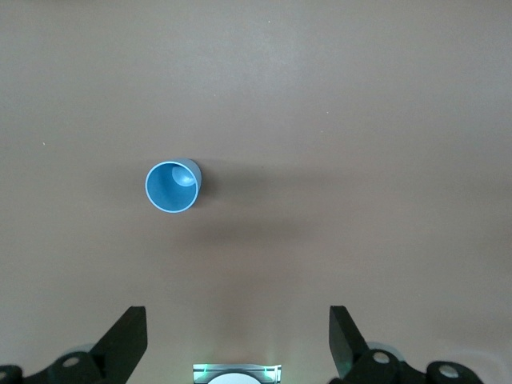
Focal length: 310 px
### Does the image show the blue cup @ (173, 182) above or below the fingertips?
Above

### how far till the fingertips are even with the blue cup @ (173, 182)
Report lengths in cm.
38.7 centimeters

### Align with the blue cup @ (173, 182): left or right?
Left

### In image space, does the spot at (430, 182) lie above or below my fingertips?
Above

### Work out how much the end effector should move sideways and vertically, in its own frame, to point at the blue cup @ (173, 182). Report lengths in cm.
14.0 centimeters to the left, then 5.2 centimeters up

